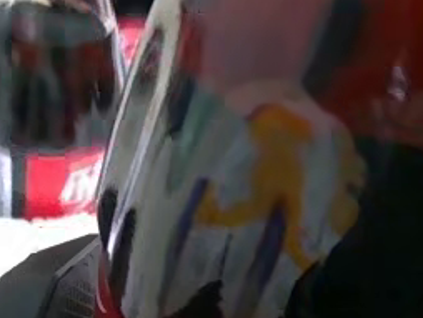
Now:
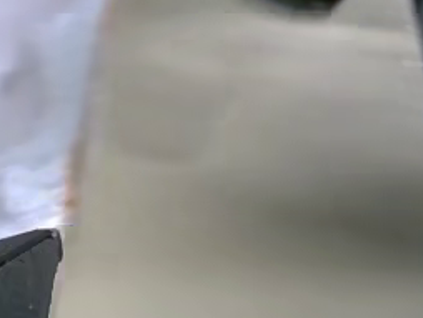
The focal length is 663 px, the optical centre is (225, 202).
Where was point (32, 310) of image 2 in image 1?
on the gripper
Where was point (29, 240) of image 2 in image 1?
on the gripper
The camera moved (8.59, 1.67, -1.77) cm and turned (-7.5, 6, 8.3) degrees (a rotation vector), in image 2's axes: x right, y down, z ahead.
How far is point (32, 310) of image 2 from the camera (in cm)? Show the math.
Same point in image 1: it moves with the camera, so can't triangulate
Depth by eye: about 8.8 cm
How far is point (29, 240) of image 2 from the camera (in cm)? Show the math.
Same point in image 1: it moves with the camera, so can't triangulate
Depth by eye: about 9.1 cm
